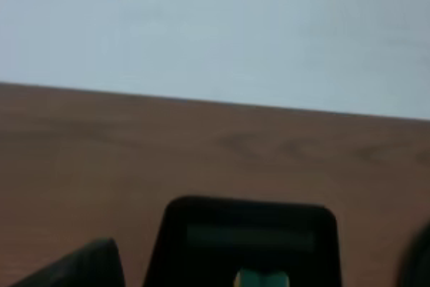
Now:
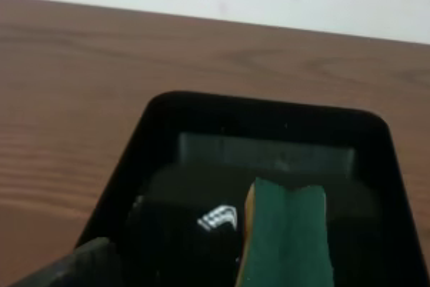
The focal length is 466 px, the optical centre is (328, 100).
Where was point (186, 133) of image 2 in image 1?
[192, 224]
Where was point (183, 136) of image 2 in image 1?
[190, 226]
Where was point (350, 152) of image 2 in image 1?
[311, 234]
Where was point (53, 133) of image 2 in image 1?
[98, 226]
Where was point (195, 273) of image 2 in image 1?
out of view
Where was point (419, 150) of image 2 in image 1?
[363, 227]
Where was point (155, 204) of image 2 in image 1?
[173, 284]
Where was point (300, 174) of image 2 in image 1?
[274, 254]
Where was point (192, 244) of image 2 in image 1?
out of view
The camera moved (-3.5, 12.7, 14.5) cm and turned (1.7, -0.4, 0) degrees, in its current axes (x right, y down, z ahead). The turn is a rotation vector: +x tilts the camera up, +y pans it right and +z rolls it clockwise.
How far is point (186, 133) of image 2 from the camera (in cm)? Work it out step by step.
Same point in image 1: (192, 224)
Lens distortion: small
With the camera's turn undone = (192, 224) rotated by (-1.7, 0.4, 0) degrees = (194, 239)
Parallax in y = 239 - 133 = 106 px
Pixels from centre = 239 - 100 = 139 px
Depth = (focal length * move down - pixels from centre * move ahead) / parallax = (466 * 12.7 - 139 * 14.5) / 106 = (5918.2 - 2015.5) / 106 = 3902.7 / 106 = 36.8 cm
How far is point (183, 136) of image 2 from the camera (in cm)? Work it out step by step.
Same point in image 1: (190, 226)
Lens distortion: small
With the camera's turn undone = (190, 226) rotated by (-1.7, 0.4, 0) degrees = (192, 241)
Parallax in y = 241 - 136 = 105 px
Pixels from centre = 241 - 100 = 141 px
Depth = (focal length * move down - pixels from centre * move ahead) / parallax = (466 * 12.7 - 141 * 14.5) / 105 = (5918.2 - 2044.5) / 105 = 3873.7 / 105 = 36.9 cm
